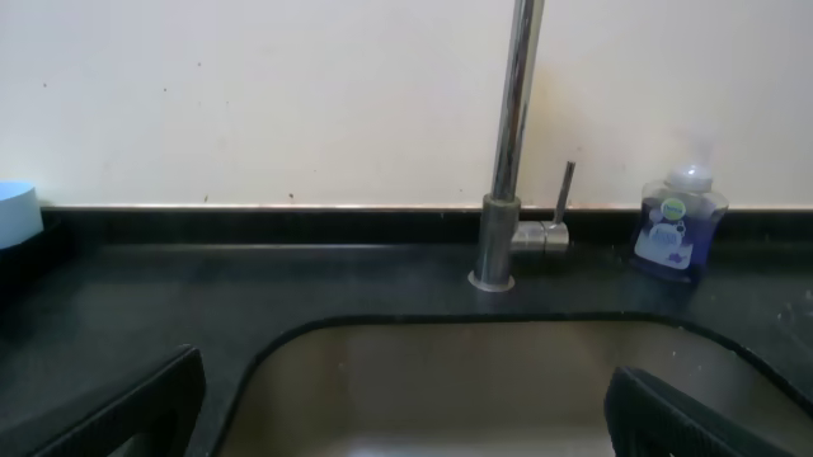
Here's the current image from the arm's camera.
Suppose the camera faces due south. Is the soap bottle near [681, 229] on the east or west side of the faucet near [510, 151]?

west

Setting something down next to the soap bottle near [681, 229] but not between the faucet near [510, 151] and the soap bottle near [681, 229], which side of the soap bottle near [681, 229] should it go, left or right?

right

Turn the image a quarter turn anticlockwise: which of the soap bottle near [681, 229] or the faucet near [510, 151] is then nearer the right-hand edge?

the soap bottle

